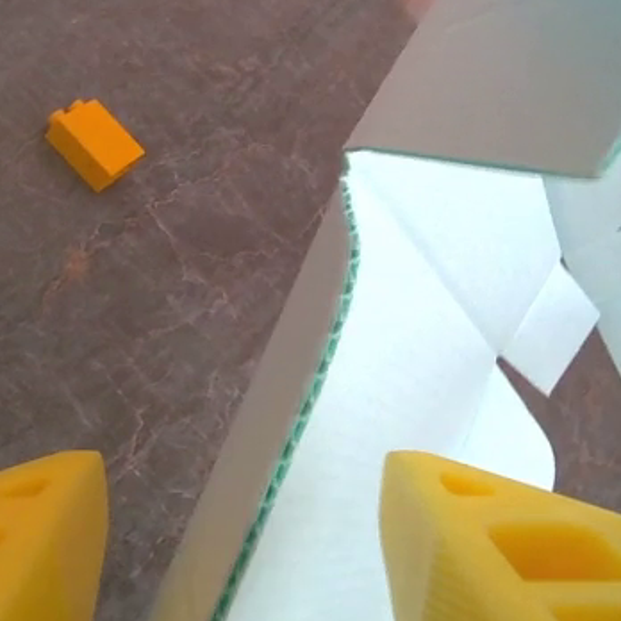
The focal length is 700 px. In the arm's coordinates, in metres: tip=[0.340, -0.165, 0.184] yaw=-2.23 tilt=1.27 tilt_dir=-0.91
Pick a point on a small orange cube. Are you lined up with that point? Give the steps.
Small orange cube: pixel (95, 143)
Spot straight below the gripper: left of the picture
Offset right in the picture ~ 0.027 m
Offset up in the picture ~ 0.221 m
Picture right, in the arm's axes = (cos(yaw), sin(yaw)) = (cos(-2.23), sin(-2.23)) = (-0.612, -0.790)
Picture up, in the arm's axes = (-sin(yaw), cos(yaw)) = (0.790, -0.612)
Move = offset right * picture right + offset up * picture up = 0.027 * (-0.612, -0.790) + 0.221 * (0.790, -0.612) = (0.158, -0.157) m
New position = tip + move = (0.340, -0.165) + (0.158, -0.157) = (0.498, -0.322) m
Length of the move = sqrt(0.158**2 + (-0.157)**2) = 0.223 m
Lined up (within 0.02 m)? 0.223 >= 0.02, so no
